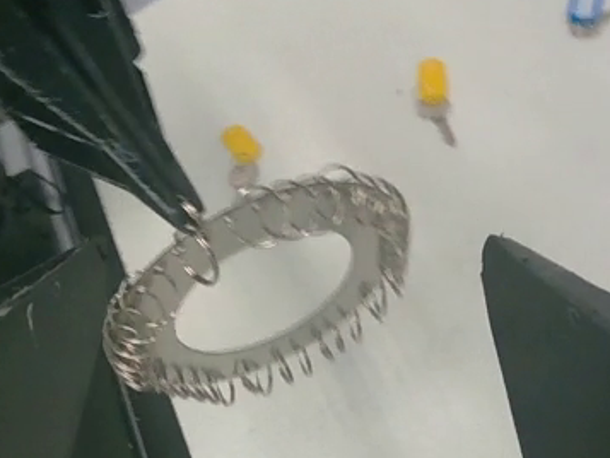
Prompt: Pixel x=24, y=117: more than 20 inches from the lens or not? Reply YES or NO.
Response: NO

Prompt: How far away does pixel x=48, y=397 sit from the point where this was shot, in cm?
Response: 11.6 centimetres

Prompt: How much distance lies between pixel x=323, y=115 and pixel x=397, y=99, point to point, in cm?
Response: 6.4 centimetres

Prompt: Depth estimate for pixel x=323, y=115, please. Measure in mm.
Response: 564 millimetres

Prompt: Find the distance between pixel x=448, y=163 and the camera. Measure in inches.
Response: 19.8 inches

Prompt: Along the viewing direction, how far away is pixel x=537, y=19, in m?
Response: 0.539 metres

